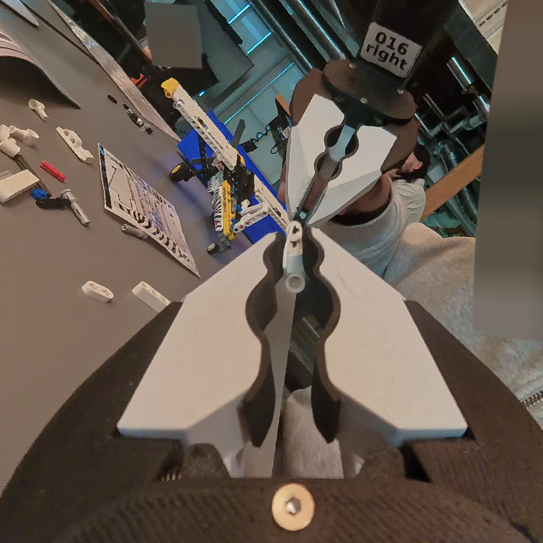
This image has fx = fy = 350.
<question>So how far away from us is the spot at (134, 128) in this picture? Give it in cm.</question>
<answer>It's about 55.8 centimetres away.</answer>
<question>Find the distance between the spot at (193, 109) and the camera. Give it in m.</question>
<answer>I'd estimate 0.454 metres.</answer>
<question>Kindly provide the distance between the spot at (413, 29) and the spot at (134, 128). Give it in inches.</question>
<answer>Around 17.9 inches.</answer>
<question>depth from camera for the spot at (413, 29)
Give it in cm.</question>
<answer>Around 22.3 centimetres.</answer>
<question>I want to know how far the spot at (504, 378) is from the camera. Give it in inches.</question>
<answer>Roughly 9.1 inches from the viewpoint.</answer>
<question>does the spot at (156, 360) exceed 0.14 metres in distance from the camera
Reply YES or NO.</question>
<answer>NO.</answer>
